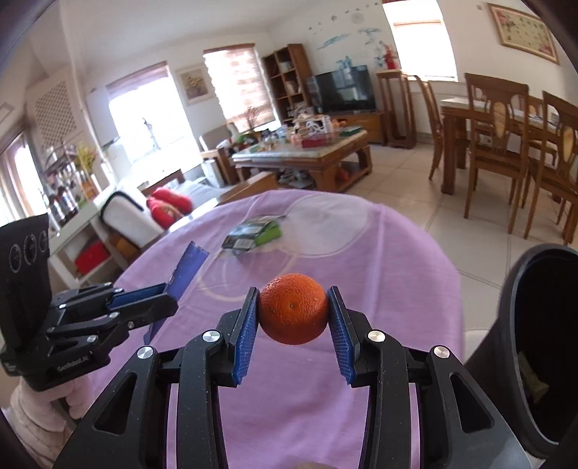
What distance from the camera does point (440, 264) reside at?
0.224 metres

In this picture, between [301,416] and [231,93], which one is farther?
[231,93]

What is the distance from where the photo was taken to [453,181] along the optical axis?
4.759 ft

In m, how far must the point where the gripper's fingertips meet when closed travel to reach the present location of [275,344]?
0.108

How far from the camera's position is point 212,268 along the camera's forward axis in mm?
347

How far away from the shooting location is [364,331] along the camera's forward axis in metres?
0.083

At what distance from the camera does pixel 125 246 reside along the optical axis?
833mm

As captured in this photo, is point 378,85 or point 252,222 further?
point 378,85

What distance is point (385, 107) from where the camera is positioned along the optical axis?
8.194 ft

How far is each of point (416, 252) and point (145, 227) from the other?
1.047 meters

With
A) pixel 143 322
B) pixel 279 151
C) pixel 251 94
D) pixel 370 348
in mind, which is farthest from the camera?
pixel 251 94

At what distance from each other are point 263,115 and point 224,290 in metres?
4.266

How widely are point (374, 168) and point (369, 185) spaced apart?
439 millimetres

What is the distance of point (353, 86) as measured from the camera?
8.885ft

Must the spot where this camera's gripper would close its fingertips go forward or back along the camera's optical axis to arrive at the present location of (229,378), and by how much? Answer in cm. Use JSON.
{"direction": "back", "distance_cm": 6.5}

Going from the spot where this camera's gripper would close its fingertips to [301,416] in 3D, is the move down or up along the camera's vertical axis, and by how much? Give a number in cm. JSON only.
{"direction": "down", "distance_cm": 10.7}

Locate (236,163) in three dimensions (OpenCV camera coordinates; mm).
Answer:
(-650, -946, 2544)

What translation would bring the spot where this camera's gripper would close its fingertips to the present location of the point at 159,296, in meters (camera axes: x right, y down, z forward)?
(-0.101, 0.005, 0.018)

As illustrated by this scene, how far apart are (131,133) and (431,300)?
3.711m

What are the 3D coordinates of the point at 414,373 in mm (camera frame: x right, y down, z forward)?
(46, 49, 62)

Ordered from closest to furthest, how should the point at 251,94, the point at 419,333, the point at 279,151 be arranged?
the point at 419,333 → the point at 279,151 → the point at 251,94

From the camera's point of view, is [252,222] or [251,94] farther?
[251,94]

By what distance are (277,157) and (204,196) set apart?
2.498 feet

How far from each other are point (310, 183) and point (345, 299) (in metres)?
1.898

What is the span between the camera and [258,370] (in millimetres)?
190

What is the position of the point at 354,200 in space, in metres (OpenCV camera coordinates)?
(0.112, -0.072, 0.372)

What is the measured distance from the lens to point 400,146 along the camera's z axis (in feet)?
8.645
